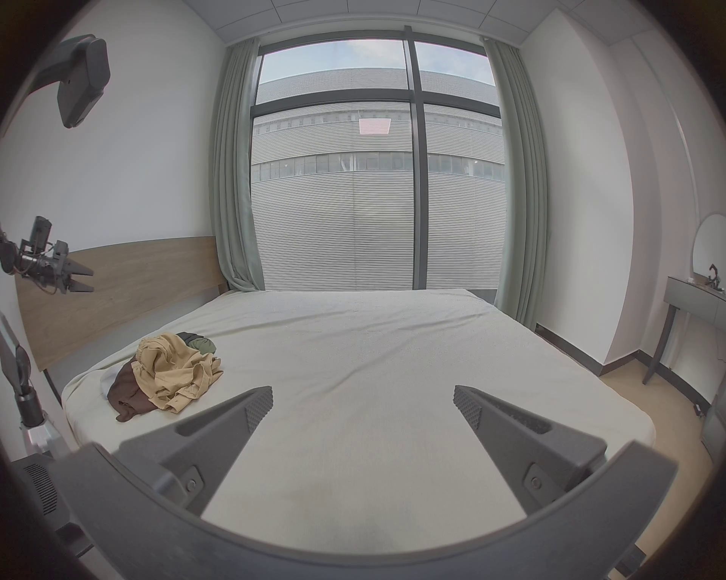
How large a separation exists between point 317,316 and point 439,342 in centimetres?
59.5

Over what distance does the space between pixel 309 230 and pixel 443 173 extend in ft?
3.761

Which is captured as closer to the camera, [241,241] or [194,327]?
[194,327]

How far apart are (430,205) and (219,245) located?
1644 millimetres

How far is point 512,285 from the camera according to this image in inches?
52.27

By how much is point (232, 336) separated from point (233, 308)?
414mm

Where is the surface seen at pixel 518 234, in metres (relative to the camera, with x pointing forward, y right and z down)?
(1.230, 1.210, -0.434)

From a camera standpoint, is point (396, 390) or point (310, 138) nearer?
point (396, 390)

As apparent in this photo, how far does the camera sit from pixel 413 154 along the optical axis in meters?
1.329

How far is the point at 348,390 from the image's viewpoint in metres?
0.485

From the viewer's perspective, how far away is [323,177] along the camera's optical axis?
4.538 ft

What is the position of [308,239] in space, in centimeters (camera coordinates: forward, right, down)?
(150.9, -43.4, -40.7)

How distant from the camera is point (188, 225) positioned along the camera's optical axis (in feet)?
3.503

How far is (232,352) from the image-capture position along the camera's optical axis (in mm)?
639

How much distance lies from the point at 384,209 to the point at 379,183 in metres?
0.213

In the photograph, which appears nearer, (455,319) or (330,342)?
(330,342)

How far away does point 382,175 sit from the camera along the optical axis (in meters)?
1.395

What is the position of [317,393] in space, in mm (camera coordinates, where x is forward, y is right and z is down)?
(474, -120, 270)

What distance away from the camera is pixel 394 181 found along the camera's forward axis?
55.50 inches

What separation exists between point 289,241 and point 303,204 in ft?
1.035

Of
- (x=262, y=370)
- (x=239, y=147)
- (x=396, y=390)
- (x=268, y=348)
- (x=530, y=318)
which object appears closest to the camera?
(x=396, y=390)

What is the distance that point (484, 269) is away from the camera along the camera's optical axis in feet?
4.765

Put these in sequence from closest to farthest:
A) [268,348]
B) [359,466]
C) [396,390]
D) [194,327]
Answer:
[359,466], [396,390], [268,348], [194,327]
